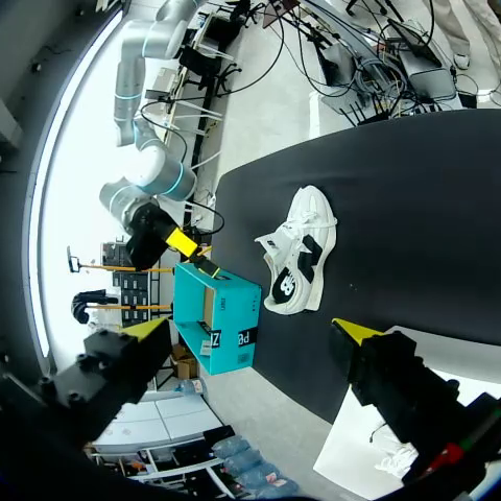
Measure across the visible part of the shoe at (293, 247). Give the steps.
True size ≈ 28.2 cm
Edges: (277, 313), (309, 186)
Size in the image = √((309 - 277)² + (313 - 186)²) = 131 px
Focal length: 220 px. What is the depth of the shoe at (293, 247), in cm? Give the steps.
Distance = focal length × true size / size in the image = 220 × 28.2 / 131 = 47.4 cm
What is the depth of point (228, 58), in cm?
269.5
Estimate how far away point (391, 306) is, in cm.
32.8
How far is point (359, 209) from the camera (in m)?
0.401
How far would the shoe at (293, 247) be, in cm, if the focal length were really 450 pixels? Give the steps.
Distance = focal length × true size / size in the image = 450 × 28.2 / 131 = 96.9 cm
